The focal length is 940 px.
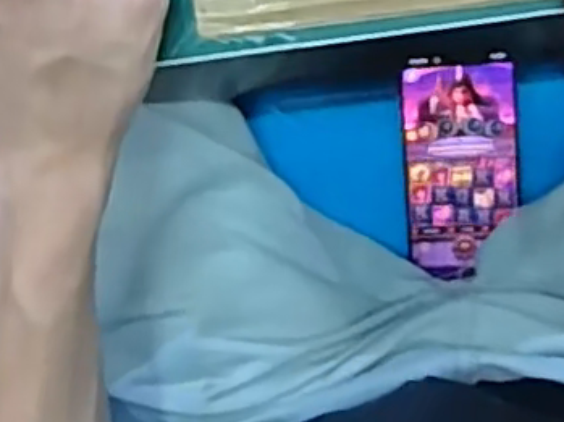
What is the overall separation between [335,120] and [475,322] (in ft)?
0.700

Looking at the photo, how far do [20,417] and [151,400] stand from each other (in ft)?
0.548

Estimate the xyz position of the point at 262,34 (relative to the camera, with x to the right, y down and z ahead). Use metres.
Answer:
(-0.007, -0.066, 0.347)

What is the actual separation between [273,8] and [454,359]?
23.2 cm

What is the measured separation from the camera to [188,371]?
0.508 meters

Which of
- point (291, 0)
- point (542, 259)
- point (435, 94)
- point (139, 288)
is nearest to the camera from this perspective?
point (291, 0)

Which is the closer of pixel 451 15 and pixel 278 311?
pixel 451 15

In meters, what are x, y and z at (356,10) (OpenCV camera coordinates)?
(0.027, -0.074, 0.342)

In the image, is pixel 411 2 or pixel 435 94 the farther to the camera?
pixel 435 94

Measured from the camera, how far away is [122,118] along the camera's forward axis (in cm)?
33.2

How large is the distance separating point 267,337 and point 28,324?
188 mm

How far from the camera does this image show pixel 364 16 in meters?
0.343

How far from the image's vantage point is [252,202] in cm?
52.1

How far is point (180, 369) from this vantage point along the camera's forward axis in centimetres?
50.9

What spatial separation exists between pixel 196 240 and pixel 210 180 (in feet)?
0.106

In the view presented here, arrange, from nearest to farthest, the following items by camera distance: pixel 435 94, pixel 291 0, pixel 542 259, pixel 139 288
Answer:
pixel 291 0
pixel 139 288
pixel 542 259
pixel 435 94

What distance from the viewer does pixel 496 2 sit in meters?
0.339

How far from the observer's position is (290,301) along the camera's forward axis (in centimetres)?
52.8

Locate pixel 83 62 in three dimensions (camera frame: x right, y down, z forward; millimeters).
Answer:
(-66, -50, 312)

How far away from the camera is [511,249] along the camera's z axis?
580 millimetres

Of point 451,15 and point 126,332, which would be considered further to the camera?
point 126,332

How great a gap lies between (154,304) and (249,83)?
0.691 ft

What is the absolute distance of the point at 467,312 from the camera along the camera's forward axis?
51.9cm
